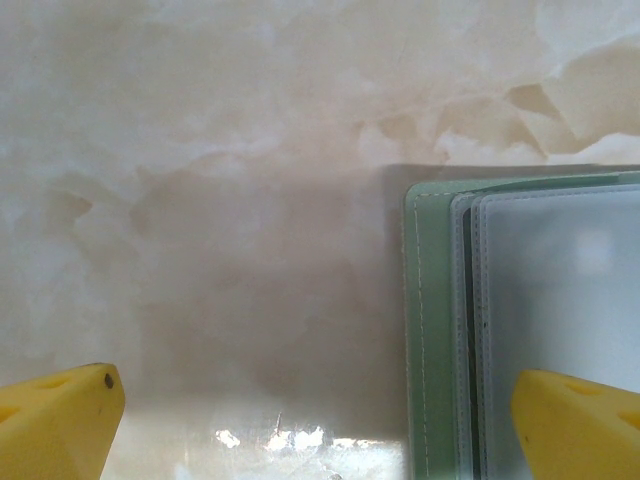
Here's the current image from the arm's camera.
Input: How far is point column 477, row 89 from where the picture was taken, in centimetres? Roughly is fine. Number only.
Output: 11
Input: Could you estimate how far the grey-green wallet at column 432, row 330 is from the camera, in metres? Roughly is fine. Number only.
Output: 0.10
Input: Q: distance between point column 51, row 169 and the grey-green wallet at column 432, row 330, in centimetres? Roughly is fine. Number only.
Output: 12
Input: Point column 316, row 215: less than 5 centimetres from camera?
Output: no
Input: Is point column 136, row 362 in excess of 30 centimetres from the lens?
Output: no
